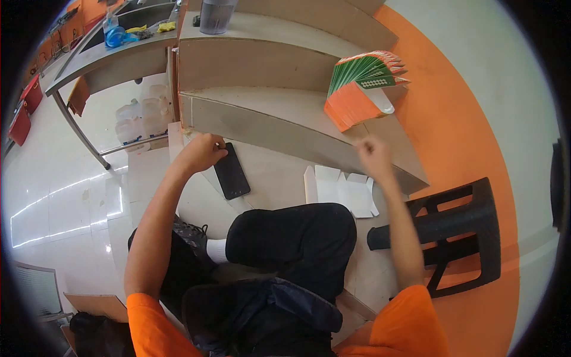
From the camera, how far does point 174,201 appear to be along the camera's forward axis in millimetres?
259

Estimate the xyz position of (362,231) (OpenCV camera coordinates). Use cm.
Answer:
(27.6, 16.7, 60.6)

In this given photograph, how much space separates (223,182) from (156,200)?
242 millimetres

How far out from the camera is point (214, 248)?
456 mm

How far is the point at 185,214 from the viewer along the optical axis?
1.793 feet

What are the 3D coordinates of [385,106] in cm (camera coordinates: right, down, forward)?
(30.0, -23.6, 45.4)

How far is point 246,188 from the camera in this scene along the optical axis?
0.481m

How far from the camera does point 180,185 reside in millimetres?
265

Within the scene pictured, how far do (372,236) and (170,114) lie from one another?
1170 millimetres

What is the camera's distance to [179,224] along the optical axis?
46.8 cm

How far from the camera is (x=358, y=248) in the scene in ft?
1.898

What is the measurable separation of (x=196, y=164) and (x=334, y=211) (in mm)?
306

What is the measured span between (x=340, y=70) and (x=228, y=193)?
444 millimetres

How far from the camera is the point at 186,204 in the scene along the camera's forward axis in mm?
560

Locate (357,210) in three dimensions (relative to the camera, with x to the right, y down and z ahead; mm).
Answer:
(258, 92, 623)

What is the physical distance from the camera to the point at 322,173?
61.3cm

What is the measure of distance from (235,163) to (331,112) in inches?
12.40

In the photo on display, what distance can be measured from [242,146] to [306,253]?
1.187ft
